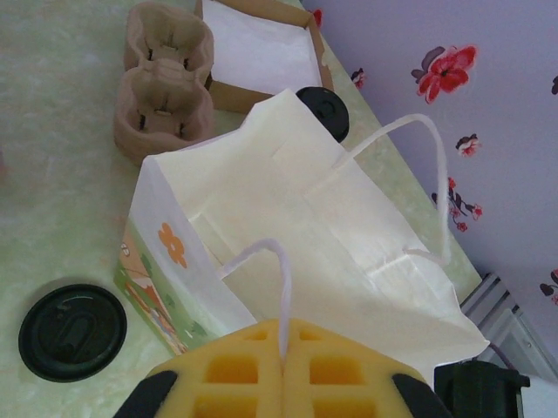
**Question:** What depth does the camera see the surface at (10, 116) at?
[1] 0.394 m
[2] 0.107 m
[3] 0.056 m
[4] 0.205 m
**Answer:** 1

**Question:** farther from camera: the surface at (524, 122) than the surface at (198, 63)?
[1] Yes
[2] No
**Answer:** 1

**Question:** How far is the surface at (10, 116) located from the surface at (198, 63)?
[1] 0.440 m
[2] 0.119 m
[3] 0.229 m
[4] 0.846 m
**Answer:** 3

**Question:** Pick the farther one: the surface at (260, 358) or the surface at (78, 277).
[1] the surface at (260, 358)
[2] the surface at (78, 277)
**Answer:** 2

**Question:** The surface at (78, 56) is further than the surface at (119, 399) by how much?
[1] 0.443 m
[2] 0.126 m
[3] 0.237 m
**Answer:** 2

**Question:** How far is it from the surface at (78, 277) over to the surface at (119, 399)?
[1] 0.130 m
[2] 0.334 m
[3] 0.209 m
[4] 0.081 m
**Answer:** 1

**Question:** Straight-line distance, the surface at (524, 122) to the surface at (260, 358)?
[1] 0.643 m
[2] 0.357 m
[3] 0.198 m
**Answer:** 1

